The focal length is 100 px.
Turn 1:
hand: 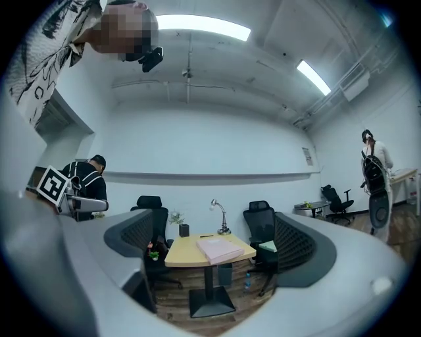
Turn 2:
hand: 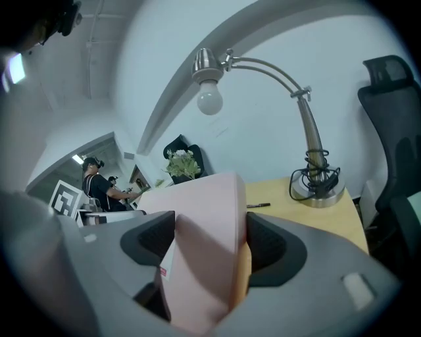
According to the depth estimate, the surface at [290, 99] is 0.4 meters from the camera.
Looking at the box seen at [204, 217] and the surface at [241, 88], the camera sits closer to the box seen at [204, 217].
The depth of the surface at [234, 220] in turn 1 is 1.4 meters.
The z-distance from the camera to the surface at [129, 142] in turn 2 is 1.5 meters.
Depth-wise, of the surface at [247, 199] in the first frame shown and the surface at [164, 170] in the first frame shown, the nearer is the surface at [164, 170] in the first frame shown.
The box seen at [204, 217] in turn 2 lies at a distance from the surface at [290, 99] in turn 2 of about 0.7 meters.
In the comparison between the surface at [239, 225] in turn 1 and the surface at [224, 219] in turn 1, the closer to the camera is the surface at [224, 219] in turn 1.
